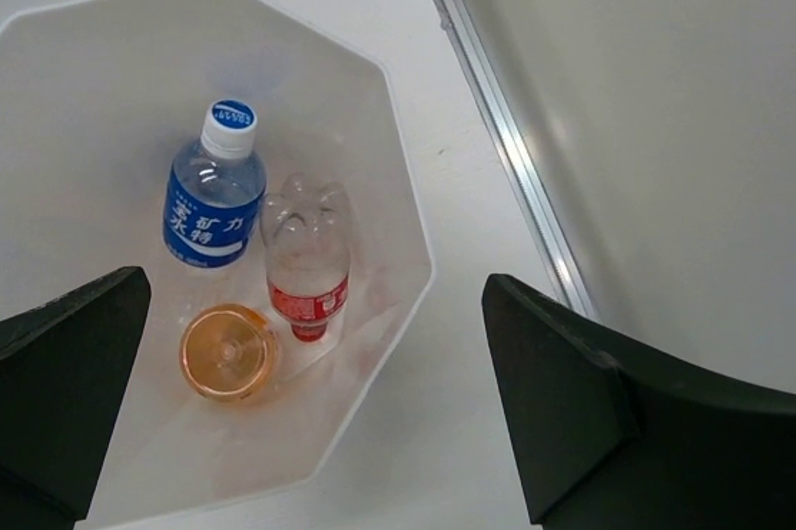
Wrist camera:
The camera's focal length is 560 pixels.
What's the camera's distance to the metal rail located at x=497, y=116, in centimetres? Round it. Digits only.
54

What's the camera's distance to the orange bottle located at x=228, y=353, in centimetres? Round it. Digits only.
38

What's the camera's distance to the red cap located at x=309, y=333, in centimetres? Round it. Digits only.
46

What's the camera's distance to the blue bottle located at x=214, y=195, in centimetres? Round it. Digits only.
33

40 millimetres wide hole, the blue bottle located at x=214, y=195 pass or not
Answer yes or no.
no

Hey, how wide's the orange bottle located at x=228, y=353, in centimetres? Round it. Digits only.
6

